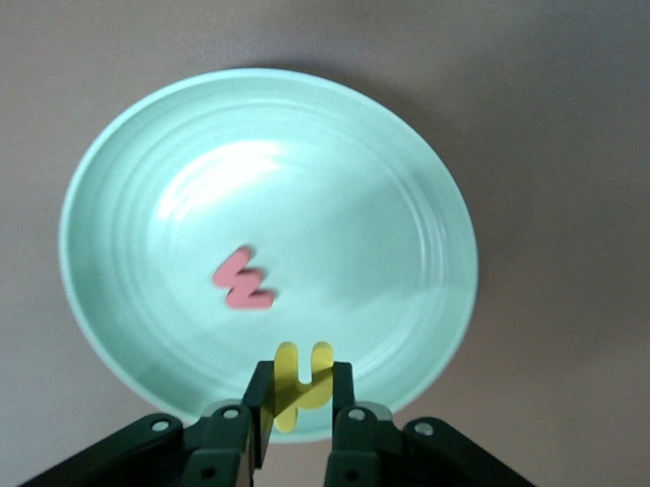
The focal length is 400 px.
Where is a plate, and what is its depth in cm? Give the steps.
Position in the image: (276, 169)
Endpoints: (60, 252), (472, 232)
Apparent size = √((472 − 60)² + (252 − 232)²) = 412 px
Real size ≈ 19.2 cm
Distance = focal length × real size ÷ apparent size = 400 × 19.2 ÷ 412 = 18.6 cm
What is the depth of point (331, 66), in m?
0.175
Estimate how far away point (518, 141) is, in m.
0.186
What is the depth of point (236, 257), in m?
0.202
